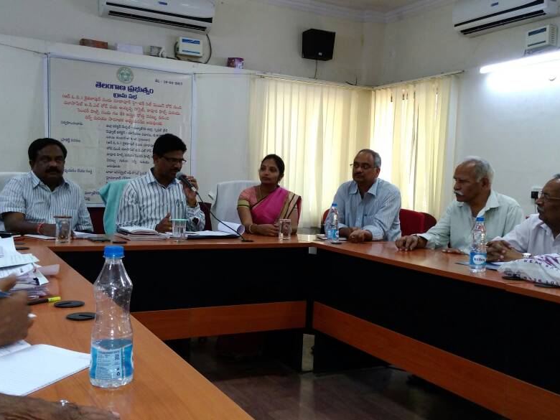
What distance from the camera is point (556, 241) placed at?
7.85 feet

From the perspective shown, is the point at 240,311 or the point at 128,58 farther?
the point at 128,58

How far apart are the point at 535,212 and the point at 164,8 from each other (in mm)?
3539

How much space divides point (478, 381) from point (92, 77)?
381cm

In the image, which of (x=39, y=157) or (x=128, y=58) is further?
(x=128, y=58)

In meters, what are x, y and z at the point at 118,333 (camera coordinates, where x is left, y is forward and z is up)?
(0.32, 1.06, -0.24)

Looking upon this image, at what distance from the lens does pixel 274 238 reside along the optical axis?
11.0 feet

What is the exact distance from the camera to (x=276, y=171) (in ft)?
12.3

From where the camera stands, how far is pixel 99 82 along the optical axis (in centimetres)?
454

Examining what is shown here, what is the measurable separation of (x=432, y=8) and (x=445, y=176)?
1.70 metres

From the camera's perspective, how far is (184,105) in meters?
4.93

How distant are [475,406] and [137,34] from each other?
402 cm

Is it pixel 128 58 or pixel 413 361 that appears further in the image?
pixel 128 58

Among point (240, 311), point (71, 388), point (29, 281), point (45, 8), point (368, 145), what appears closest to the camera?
point (71, 388)

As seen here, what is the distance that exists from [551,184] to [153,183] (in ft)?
7.50

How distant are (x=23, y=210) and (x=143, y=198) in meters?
0.68

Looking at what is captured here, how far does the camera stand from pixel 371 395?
9.23 feet

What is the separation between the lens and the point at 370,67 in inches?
233

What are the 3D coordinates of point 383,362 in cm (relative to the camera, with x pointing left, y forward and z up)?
(-63, 327, -94)

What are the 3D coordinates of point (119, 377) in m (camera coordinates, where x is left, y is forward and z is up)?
(0.27, 0.92, -0.28)

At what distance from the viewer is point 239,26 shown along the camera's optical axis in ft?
17.2

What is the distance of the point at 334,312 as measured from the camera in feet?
9.67

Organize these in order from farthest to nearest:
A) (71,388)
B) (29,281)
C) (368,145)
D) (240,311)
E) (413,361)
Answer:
(368,145) > (240,311) > (413,361) > (29,281) > (71,388)
